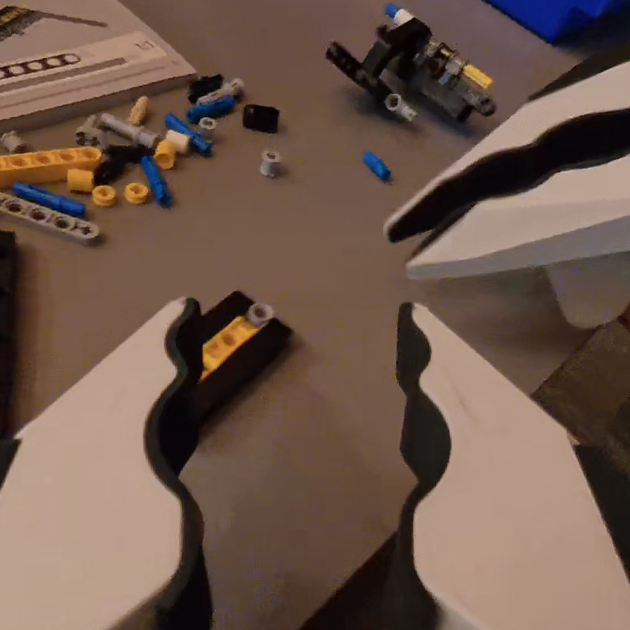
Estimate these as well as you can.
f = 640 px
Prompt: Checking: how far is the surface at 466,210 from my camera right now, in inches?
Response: About 7.3 inches

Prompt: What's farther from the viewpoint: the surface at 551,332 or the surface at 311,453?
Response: The surface at 551,332

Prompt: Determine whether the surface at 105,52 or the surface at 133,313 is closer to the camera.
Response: The surface at 133,313

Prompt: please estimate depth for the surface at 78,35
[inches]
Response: About 11.2 inches

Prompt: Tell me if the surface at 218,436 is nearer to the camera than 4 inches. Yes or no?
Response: No

